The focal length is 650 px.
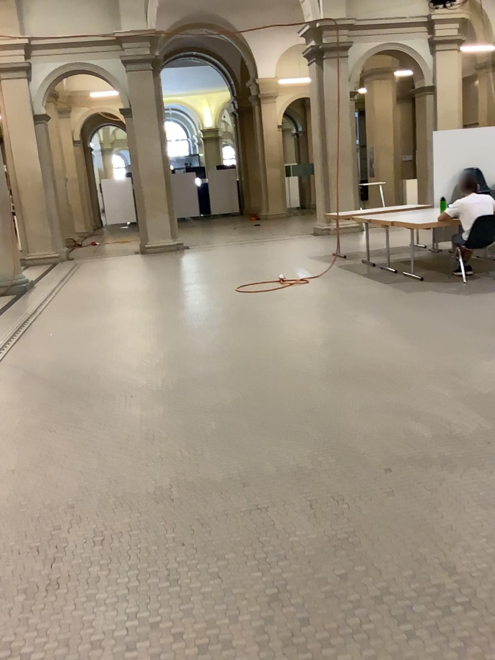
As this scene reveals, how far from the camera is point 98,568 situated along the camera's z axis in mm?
2646

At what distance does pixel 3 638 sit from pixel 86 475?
1.26m

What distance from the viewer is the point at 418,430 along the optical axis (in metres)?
3.71

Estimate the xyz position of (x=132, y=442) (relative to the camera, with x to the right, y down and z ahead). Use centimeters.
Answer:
(-68, 67, 389)

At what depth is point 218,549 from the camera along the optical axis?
2705 millimetres

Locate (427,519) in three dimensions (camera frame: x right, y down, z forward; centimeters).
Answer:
(77, 81, 279)

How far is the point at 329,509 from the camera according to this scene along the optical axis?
2936 millimetres

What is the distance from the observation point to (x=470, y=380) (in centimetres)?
438

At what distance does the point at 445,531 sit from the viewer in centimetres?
268

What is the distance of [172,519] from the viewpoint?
2977mm

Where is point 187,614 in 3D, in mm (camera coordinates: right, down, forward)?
(-211, 1009, 2322)

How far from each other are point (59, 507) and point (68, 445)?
792 millimetres

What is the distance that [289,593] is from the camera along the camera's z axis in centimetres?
239

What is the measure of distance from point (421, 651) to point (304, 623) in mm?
392

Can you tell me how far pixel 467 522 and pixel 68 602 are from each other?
5.34ft

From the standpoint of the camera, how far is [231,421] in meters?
4.08

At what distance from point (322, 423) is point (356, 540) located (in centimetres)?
127
